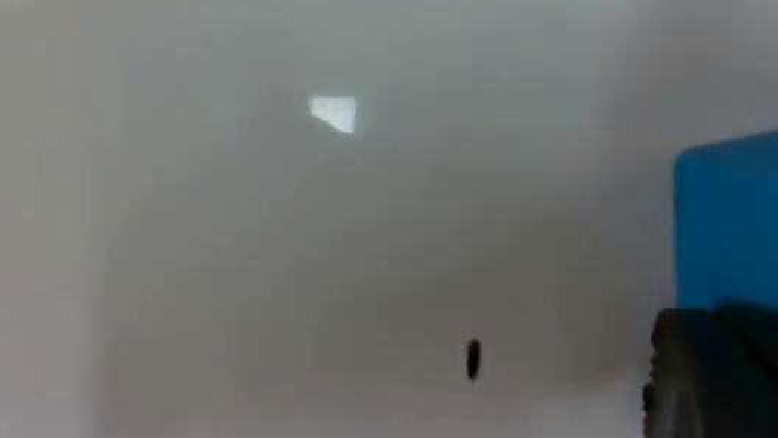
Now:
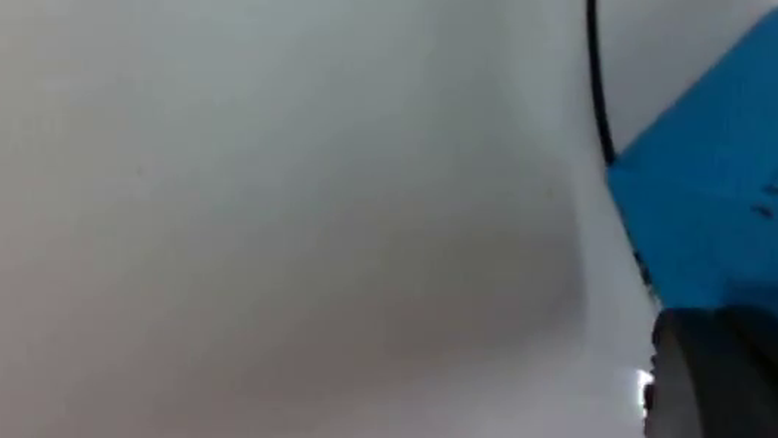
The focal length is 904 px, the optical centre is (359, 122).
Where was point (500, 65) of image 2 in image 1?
out of view
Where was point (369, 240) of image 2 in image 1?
out of view
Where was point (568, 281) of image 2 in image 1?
out of view
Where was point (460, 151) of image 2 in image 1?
out of view
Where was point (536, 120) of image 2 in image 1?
out of view
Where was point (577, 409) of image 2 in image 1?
out of view
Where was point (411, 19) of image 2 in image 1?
out of view
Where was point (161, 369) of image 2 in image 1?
out of view
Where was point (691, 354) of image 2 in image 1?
on the gripper
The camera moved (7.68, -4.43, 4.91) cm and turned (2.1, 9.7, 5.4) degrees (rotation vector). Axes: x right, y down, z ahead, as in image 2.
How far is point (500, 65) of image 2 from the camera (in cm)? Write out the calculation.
Same point in image 1: out of view, so can't triangulate
Depth ≈ 13.7 cm
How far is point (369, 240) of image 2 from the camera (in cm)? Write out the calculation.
Same point in image 1: out of view, so can't triangulate
Depth ≈ 12.6 cm
